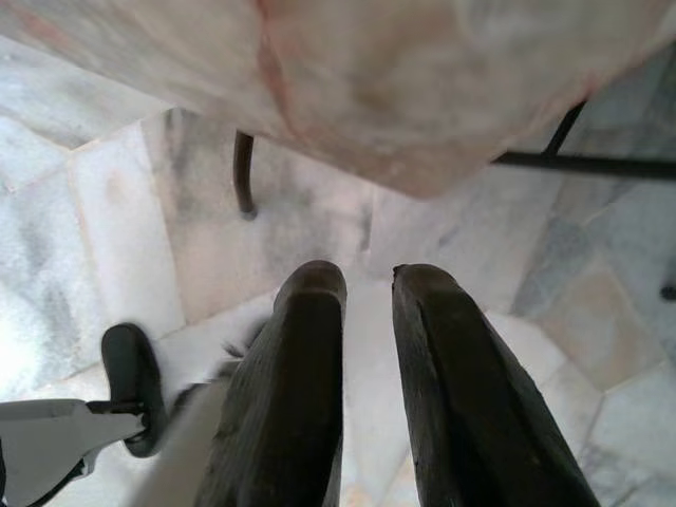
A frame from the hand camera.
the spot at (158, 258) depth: 65.2 cm
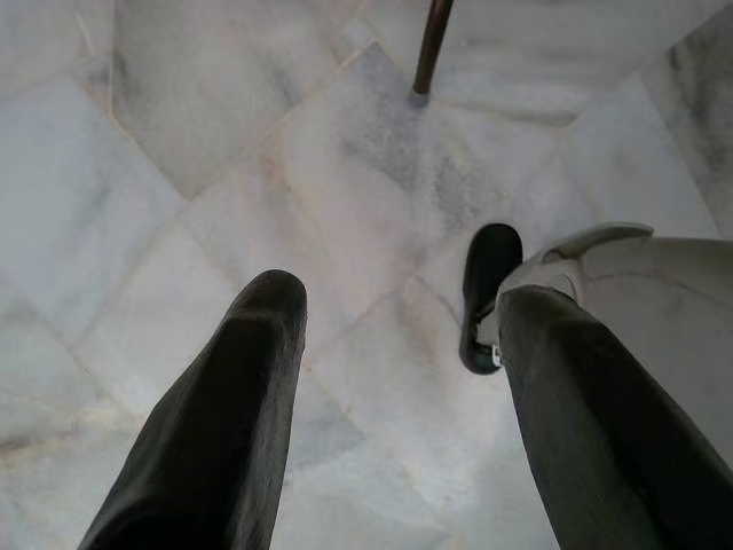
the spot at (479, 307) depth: 59.2 cm
